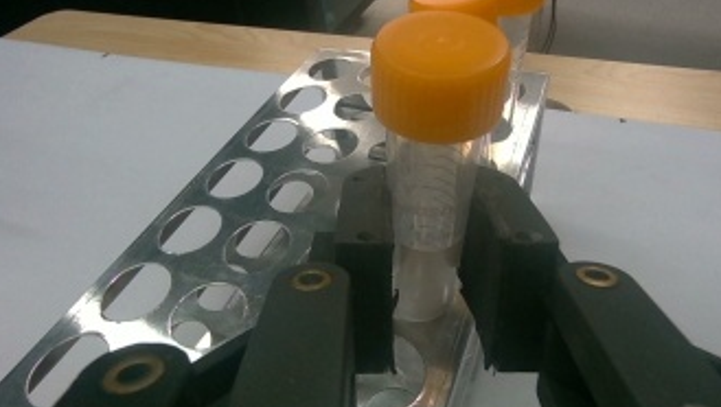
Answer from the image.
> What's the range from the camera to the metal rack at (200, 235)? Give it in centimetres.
14.7
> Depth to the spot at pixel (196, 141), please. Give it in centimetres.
30.7
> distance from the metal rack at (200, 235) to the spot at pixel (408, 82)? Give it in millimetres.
104
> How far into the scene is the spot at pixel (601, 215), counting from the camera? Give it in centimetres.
22.0
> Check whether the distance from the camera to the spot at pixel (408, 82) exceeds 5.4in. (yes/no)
no
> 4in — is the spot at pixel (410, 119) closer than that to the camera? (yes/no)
yes
